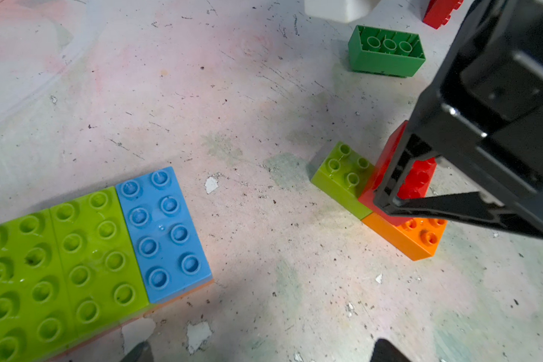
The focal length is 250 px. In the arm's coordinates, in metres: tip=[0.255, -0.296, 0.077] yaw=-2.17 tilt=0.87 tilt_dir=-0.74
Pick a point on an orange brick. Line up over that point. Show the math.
Orange brick: at (415, 236)
Going straight down, the gripper lands at: (245, 331)
Error right in the picture ≈ 0.111 m
Error up in the picture ≈ 0.053 m
Picture right, in the arm's axes = (cos(yaw), sin(yaw)) = (cos(-2.17), sin(-2.17)) = (-0.564, -0.826)
Picture up, in the arm's axes = (-sin(yaw), cos(yaw)) = (0.826, -0.564)
Move = error right * picture right + error up * picture up = 0.111 * (-0.564, -0.826) + 0.053 * (0.826, -0.564) = (-0.019, -0.122) m
Target = tip + move = (0.255, -0.296) + (-0.019, -0.122) = (0.236, -0.418) m
Length of the move = sqrt((-0.019)^2 + (-0.122)^2) = 0.123 m
Lined up before moving (within 0.02 m)? 0.123 >= 0.02, so no
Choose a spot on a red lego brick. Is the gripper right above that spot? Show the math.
Red lego brick: at (445, 2)
Going straight down, the gripper lands at: (245, 331)
Error right in the picture ≈ 0.197 m
Error up in the picture ≈ 0.283 m
Picture right, in the arm's axes = (cos(yaw), sin(yaw)) = (cos(-2.17), sin(-2.17)) = (-0.564, -0.826)
Picture up, in the arm's axes = (-sin(yaw), cos(yaw)) = (0.826, -0.564)
Move = error right * picture right + error up * picture up = 0.197 * (-0.564, -0.826) + 0.283 * (0.826, -0.564) = (0.123, -0.322) m
Target = tip + move = (0.255, -0.296) + (0.123, -0.322) = (0.378, -0.618) m
Length of the move = sqrt(0.123^2 + (-0.322)^2) = 0.345 m
Lined up (within 0.02 m)? 0.345 >= 0.02, so no
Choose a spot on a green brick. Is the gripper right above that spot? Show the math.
Green brick: at (342, 175)
Going straight down, the gripper lands at: (245, 331)
Error right in the picture ≈ 0.065 m
Error up in the picture ≈ 0.093 m
Picture right, in the arm's axes = (cos(yaw), sin(yaw)) = (cos(-2.17), sin(-2.17)) = (-0.564, -0.826)
Picture up, in the arm's axes = (-sin(yaw), cos(yaw)) = (0.826, -0.564)
Move = error right * picture right + error up * picture up = 0.065 * (-0.564, -0.826) + 0.093 * (0.826, -0.564) = (0.040, -0.106) m
Target = tip + move = (0.255, -0.296) + (0.040, -0.106) = (0.295, -0.402) m
Length of the move = sqrt(0.040^2 + (-0.106)^2) = 0.113 m
Lined up (within 0.02 m)? 0.113 >= 0.02, so no
